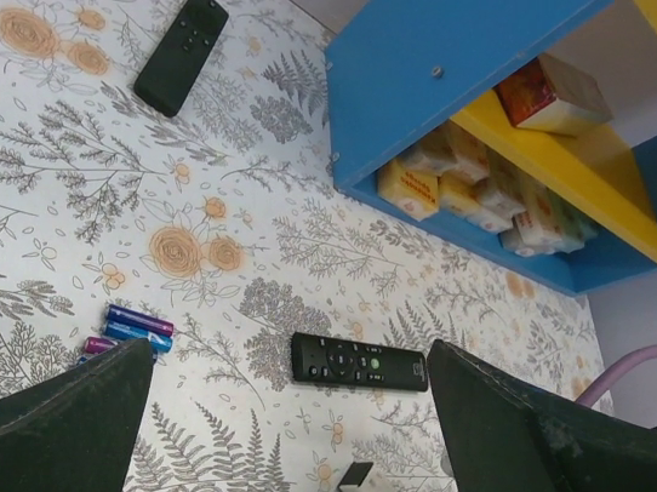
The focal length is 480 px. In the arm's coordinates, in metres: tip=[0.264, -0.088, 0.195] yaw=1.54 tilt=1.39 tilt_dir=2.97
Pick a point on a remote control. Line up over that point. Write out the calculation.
Remote control: pixel (324, 360)
Spot straight below the gripper: (102, 432)
Offset right in the picture ≈ 0.155 m
Offset up in the picture ≈ 0.073 m
Picture right, in the arm's axes = (cos(yaw), sin(yaw)) = (cos(1.54), sin(1.54)) = (0.031, 1.000)
Picture up, in the arm's axes = (-sin(yaw), cos(yaw)) = (-1.000, 0.031)
Move = offset right * picture right + offset up * picture up = 0.155 * (0.031, 1.000) + 0.073 * (-1.000, 0.031) = (-0.068, 0.157) m
Target = tip + move = (0.264, -0.088) + (-0.068, 0.157) = (0.196, 0.069) m
Distance to move = sqrt((-0.068)^2 + 0.157^2) = 0.171 m
Lined up before the move (within 0.02 m)? 0.171 >= 0.02, so no
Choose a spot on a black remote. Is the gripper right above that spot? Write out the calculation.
Black remote: pixel (165, 81)
Spot straight below the gripper: (102, 432)
Offset right in the picture ≈ -0.008 m (measured parallel to the ground, though from here the point appears right of the landing spot)
Offset up in the picture ≈ 0.267 m
Picture right, in the arm's axes = (cos(yaw), sin(yaw)) = (cos(1.54), sin(1.54)) = (0.031, 1.000)
Picture up, in the arm's axes = (-sin(yaw), cos(yaw)) = (-1.000, 0.031)
Move = offset right * picture right + offset up * picture up = -0.008 * (0.031, 1.000) + 0.267 * (-1.000, 0.031) = (-0.267, 0.000) m
Target = tip + move = (0.264, -0.088) + (-0.267, 0.000) = (-0.003, -0.088) m
Distance to move = sqrt((-0.267)^2 + 0.000^2) = 0.267 m
Lined up (within 0.02 m)? 0.267 >= 0.02, so no
